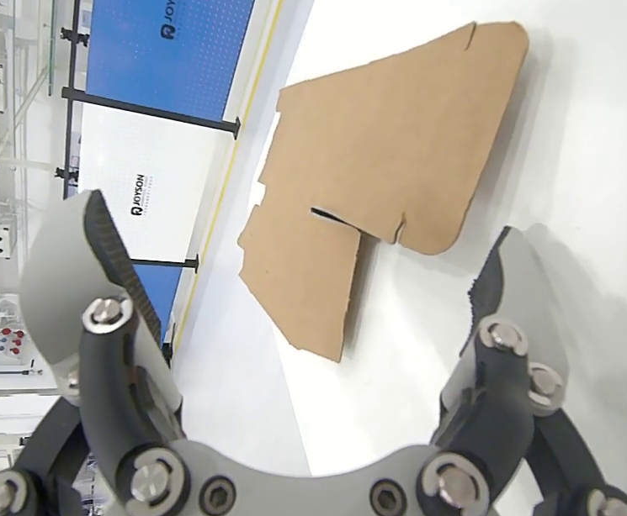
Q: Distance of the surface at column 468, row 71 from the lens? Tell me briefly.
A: About 0.13 metres from the camera.
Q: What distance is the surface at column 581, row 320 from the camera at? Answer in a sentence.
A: I'd estimate 0.11 metres.
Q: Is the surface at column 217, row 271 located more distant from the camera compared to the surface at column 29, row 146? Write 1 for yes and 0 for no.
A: 0
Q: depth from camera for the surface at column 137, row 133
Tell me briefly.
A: Estimated at 2.68 metres.
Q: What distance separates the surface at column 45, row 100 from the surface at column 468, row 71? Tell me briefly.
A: About 4.88 metres, straight-line.
